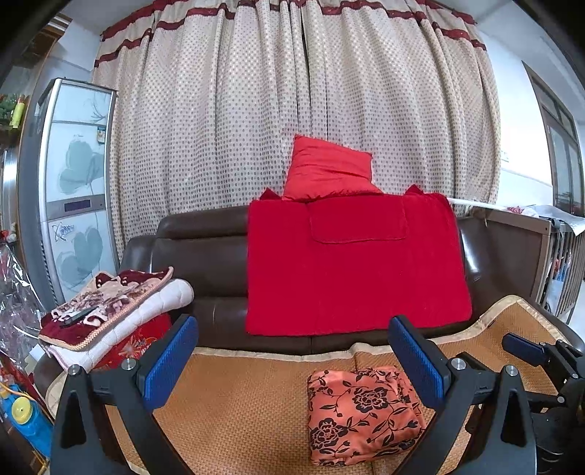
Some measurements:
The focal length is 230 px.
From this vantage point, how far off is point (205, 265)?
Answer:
815 mm.
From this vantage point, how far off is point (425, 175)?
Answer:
956 mm.
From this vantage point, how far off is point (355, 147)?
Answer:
1055 mm.
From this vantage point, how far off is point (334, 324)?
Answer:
702 mm.
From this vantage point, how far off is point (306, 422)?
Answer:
387 mm.
